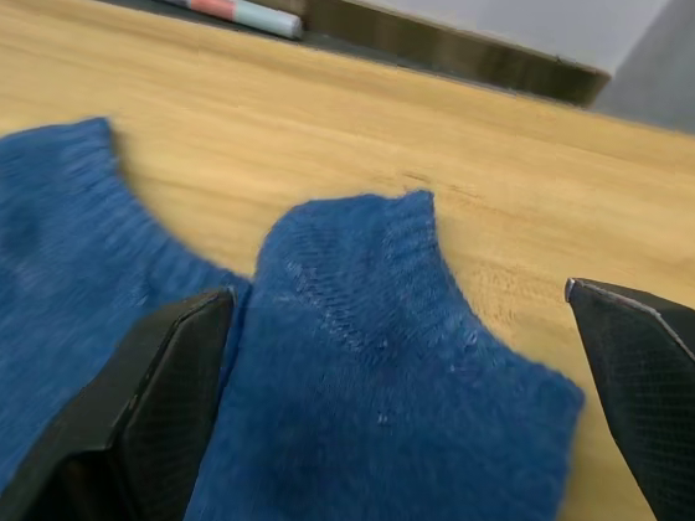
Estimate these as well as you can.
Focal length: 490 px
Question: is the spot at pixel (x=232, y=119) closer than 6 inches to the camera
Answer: no

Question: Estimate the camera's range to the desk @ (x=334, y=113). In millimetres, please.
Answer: approximately 201 millimetres

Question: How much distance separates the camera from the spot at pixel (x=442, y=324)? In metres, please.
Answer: approximately 0.126 metres

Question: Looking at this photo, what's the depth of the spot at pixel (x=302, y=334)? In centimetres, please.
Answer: approximately 12.3 centimetres

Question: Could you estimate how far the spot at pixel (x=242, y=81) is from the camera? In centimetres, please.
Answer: approximately 20.7 centimetres

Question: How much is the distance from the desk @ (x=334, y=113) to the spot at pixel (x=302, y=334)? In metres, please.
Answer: approximately 0.112 metres

